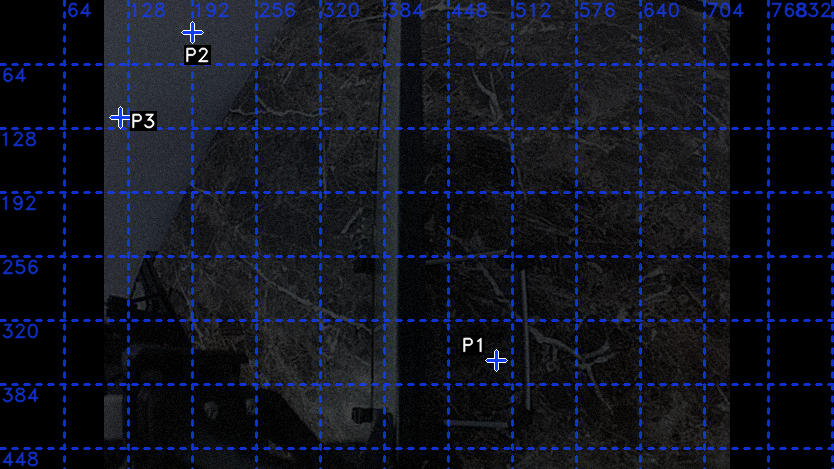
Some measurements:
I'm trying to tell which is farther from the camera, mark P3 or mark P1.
Mark P3
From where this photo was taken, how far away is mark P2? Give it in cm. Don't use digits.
Fifty-seven centimetres
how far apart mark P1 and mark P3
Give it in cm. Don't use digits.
Seventy-one centimetres
